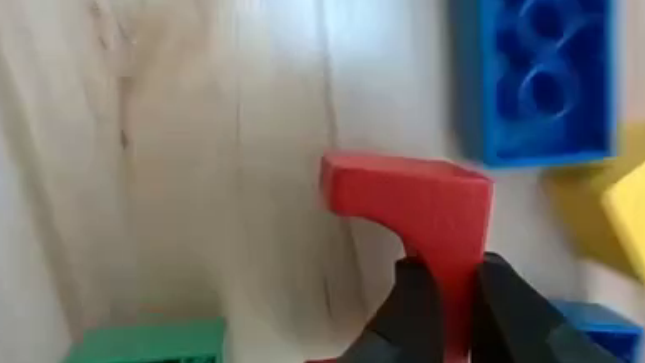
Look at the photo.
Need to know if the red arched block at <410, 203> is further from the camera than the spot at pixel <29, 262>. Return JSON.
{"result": false}
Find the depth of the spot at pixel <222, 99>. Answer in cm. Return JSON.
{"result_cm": 13.3}
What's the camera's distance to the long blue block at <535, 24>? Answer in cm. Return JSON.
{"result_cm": 11.8}
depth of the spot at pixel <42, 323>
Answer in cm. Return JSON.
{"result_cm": 13.6}
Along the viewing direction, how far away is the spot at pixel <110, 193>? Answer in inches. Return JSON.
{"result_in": 5.3}
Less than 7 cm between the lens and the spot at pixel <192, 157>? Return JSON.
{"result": false}
